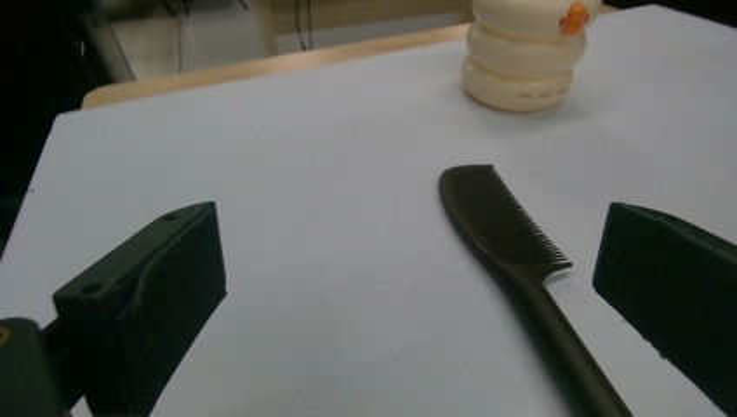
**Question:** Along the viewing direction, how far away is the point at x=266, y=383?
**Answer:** Close to 176 mm.

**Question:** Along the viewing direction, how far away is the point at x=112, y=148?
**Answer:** Close to 315 mm.

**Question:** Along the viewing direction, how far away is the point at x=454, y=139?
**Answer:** Close to 320 mm.

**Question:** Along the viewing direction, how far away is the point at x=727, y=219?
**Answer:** Close to 249 mm.

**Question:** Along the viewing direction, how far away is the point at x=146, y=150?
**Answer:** Close to 312 mm.

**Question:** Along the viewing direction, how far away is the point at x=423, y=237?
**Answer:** Close to 241 mm.

